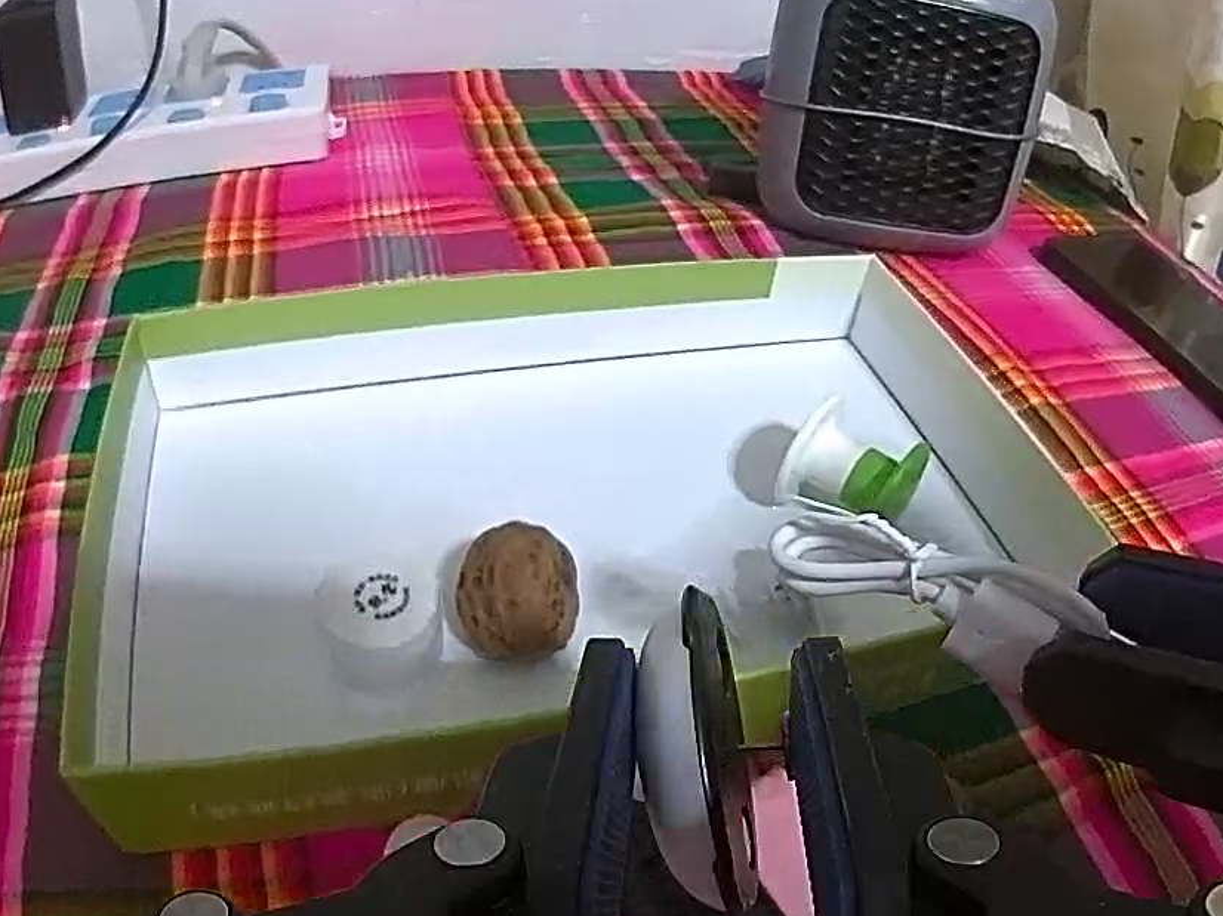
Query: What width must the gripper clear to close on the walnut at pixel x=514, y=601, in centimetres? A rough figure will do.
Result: I'd put it at 3 cm.
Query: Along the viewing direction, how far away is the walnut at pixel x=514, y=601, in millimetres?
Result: Roughly 185 mm from the viewpoint.
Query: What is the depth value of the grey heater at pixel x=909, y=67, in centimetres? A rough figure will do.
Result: The grey heater at pixel x=909, y=67 sits about 33 cm away.
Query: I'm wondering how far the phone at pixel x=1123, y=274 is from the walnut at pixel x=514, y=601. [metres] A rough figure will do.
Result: roughly 0.34 m
